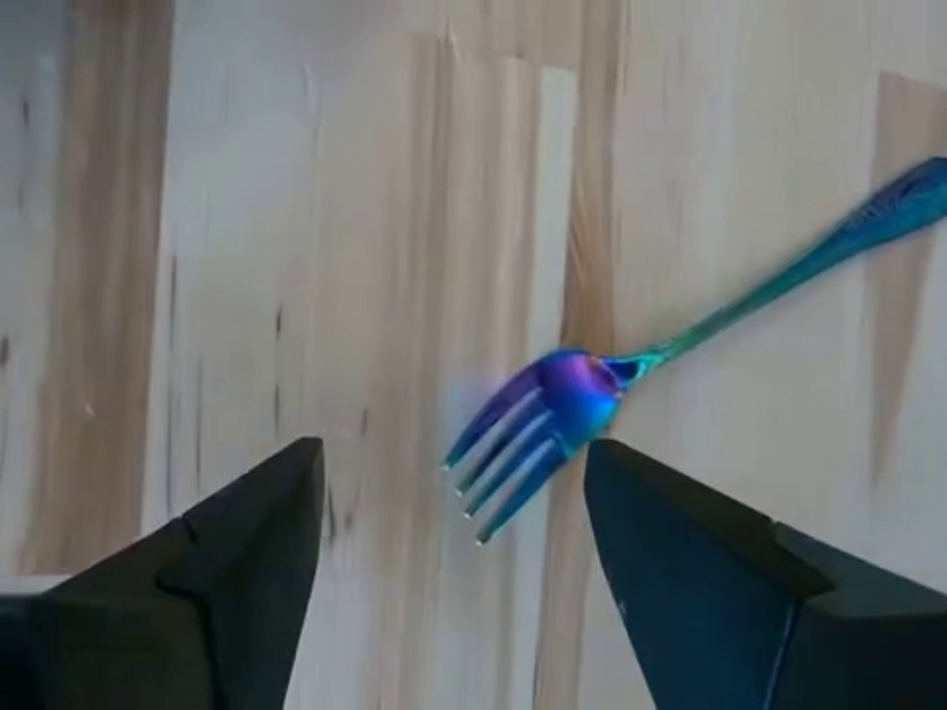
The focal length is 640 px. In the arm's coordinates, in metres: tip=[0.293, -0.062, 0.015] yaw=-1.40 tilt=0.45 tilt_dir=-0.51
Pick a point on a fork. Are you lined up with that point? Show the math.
Fork: at (553, 407)
Going straight down, the gripper lands at: (416, 447)
Error right in the picture ≈ 0.031 m
Error up in the picture ≈ 0.008 m
Picture right, in the arm's axes = (cos(yaw), sin(yaw)) = (cos(-1.40), sin(-1.40)) = (0.170, -0.985)
Picture up, in the arm's axes = (-sin(yaw), cos(yaw)) = (0.985, 0.170)
Move = error right × picture right + error up × picture up = 0.031 × (0.170, -0.985) + 0.008 × (0.985, 0.170) = (0.013, -0.029) m
Target = tip + move = (0.293, -0.062) + (0.013, -0.029) = (0.306, -0.091) m
Length of the move = √(0.013² + (-0.029)²) = 0.032 m
Lined up (within 0.02 m)? 0.032 ≥ 0.02, so no
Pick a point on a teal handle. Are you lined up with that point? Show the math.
Teal handle: at (912, 204)
Going straight down, the gripper lands at: (416, 447)
Error right in the picture ≈ 0.147 m
Error up in the picture ≈ 0.062 m
Picture right, in the arm's axes = (cos(yaw), sin(yaw)) = (cos(-1.40), sin(-1.40)) = (0.170, -0.985)
Picture up, in the arm's axes = (-sin(yaw), cos(yaw)) = (0.985, 0.170)
Move = error right × picture right + error up × picture up = 0.147 × (0.170, -0.985) + 0.062 × (0.985, 0.170) = (0.086, -0.134) m
Target = tip + move = (0.293, -0.062) + (0.086, -0.134) = (0.379, -0.196) m
Length of the move = √(0.086² + (-0.134)²) = 0.159 m
Lined up (within 0.02 m)? 0.159 ≥ 0.02, so no
